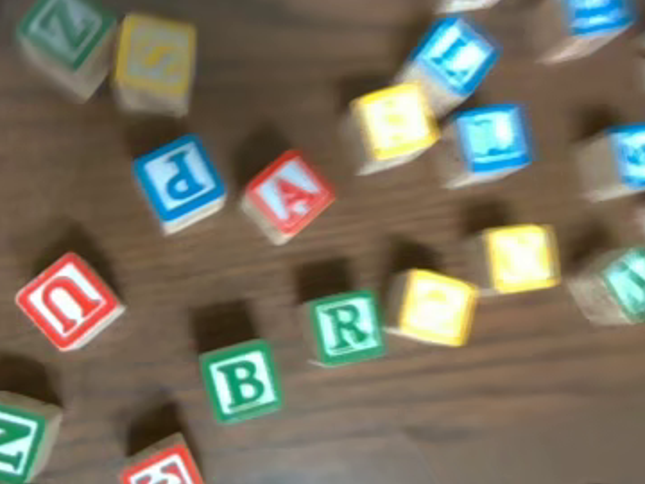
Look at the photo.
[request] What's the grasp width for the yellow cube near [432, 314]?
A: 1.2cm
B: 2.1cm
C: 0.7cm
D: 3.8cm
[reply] D
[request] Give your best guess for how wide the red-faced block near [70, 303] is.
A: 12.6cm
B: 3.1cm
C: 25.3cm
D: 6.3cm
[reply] B
